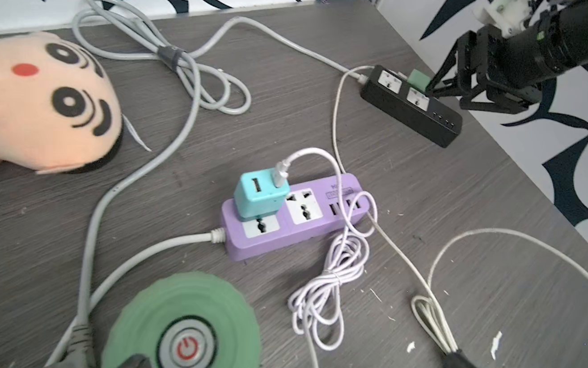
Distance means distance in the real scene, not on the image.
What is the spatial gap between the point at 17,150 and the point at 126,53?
0.689 ft

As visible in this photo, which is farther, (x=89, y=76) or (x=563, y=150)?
(x=563, y=150)

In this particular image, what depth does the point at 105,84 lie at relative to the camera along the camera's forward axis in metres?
0.267

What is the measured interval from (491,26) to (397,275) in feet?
0.903

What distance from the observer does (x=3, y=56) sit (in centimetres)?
21.5

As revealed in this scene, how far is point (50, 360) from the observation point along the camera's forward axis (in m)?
0.205

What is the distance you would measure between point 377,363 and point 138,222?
25.9cm

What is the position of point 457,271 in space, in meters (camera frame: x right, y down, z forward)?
(0.200, 0.101, 0.365)

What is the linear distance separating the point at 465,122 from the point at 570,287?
0.911 feet

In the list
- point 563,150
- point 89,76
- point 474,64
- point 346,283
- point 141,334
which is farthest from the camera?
point 563,150

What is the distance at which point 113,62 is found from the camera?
36.6 cm

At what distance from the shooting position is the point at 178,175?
314 millimetres

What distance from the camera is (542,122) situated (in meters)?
0.530

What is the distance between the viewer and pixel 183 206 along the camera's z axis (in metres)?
0.298

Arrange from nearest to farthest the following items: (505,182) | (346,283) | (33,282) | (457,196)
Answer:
(33,282), (346,283), (457,196), (505,182)

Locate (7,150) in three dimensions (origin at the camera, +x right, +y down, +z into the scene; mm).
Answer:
(-206, -22, 214)

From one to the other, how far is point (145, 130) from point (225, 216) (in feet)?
0.456

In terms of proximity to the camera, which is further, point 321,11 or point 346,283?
point 321,11

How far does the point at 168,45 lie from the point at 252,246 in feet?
0.881

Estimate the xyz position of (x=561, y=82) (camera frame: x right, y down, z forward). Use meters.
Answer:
(0.427, -0.151, 0.495)

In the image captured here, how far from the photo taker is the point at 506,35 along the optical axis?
1.202ft

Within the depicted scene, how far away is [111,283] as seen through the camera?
9.49 inches

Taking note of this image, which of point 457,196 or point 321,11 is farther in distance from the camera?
point 321,11
